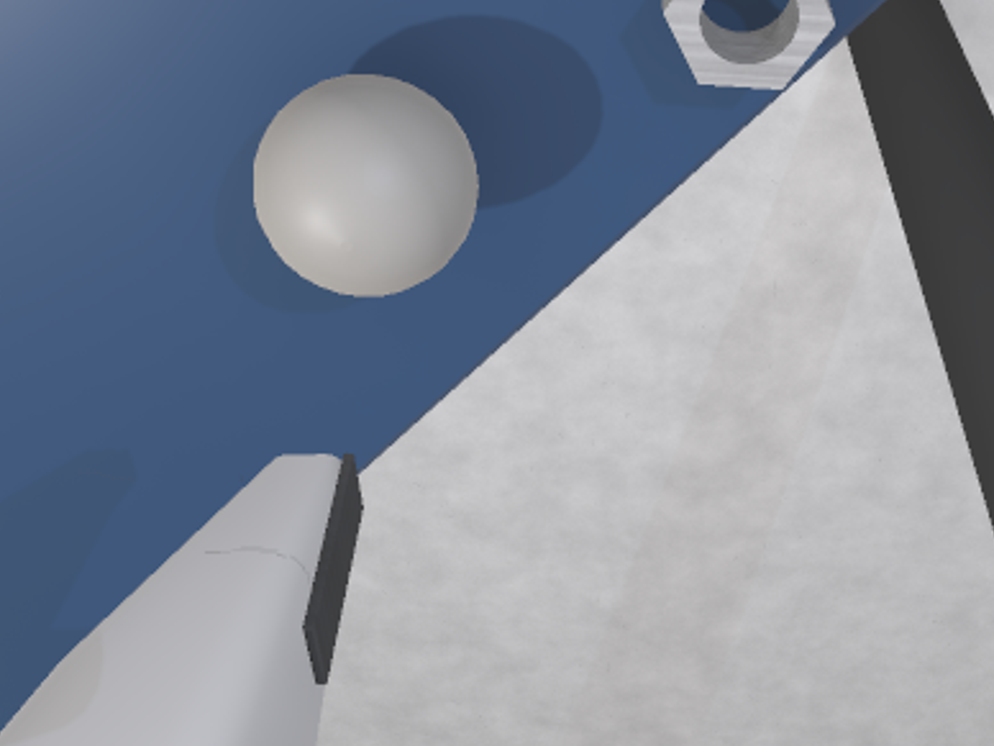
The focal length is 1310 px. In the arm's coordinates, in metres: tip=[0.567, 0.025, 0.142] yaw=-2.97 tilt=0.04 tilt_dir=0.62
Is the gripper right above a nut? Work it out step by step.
Nut: pixel (754, 47)
Spot straight below the gripper: (689, 34)
Error right in the picture ≈ 0.012 m
Error up in the picture ≈ -0.005 m
Picture right, in the arm's axes = (cos(yaw), sin(yaw)) = (cos(-2.97), sin(-2.97)) = (-0.985, -0.171)
Picture up, in the arm's axes = (-sin(yaw), cos(yaw)) = (0.171, -0.985)
Move = error right × picture right + error up × picture up = 0.012 × (-0.985, -0.171) + (-0.005) × (0.171, -0.985) = (-0.013, 0.003) m
Goal = tip + move = (0.567, 0.025) + (-0.013, 0.003) = (0.554, 0.028) m
Length of the move = √((-0.013)² + 0.003²) = 0.013 m
Lined up (within 0.02 m)? 0.013 < 0.02, so yes
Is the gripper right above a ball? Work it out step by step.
Ball: pixel (365, 185)
Spot straight below the gripper: (689, 34)
Error right in the picture ≈ -0.054 m
Error up in the picture ≈ -0.015 m
Picture right, in the arm's axes = (cos(yaw), sin(yaw)) = (cos(-2.97), sin(-2.97)) = (-0.985, -0.171)
Picture up, in the arm's axes = (-sin(yaw), cos(yaw)) = (0.171, -0.985)
Move = error right × picture right + error up × picture up = -0.054 × (-0.985, -0.171) + (-0.015) × (0.171, -0.985) = (0.051, 0.024) m
Goal = tip + move = (0.567, 0.025) + (0.051, 0.024) = (0.618, 0.049) m
Length of the move = √(0.051² + 0.024²) = 0.056 m
Lined up (within 0.02 m)? 0.056 ≥ 0.02, so no
